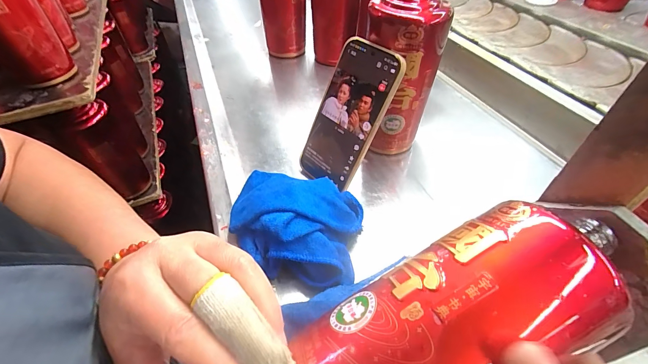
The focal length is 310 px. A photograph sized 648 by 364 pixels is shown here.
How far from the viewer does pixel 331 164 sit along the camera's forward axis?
1.152ft

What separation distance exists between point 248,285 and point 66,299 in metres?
0.104

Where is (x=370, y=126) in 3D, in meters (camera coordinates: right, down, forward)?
(0.048, -0.057, 0.315)

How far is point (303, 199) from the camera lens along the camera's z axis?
29.6 centimetres

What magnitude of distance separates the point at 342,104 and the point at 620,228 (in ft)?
0.806

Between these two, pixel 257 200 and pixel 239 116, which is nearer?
pixel 257 200

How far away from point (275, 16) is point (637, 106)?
61.0 centimetres

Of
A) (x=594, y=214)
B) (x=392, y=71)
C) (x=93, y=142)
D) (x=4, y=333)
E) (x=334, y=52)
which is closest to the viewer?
(x=4, y=333)

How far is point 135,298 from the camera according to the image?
0.496ft

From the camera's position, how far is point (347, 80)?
328 millimetres

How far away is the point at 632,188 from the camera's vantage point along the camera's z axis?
6.71 inches

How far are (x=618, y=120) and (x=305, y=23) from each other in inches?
20.80

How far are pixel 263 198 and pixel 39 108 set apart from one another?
0.346m

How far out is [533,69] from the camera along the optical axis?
1.558 ft

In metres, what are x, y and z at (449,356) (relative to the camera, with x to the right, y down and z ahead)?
(0.056, 0.077, 0.137)

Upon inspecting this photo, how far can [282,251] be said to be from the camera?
0.268 metres

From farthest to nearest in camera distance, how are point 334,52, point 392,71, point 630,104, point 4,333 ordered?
point 334,52 → point 392,71 → point 630,104 → point 4,333

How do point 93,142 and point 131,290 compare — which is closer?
point 131,290

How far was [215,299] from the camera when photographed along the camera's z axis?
0.147m

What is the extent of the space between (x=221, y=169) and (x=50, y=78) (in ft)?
0.950

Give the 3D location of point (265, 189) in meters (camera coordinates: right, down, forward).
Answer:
(-0.062, 0.008, 0.325)

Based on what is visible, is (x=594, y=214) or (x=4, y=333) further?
(x=594, y=214)

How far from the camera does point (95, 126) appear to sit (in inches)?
18.96
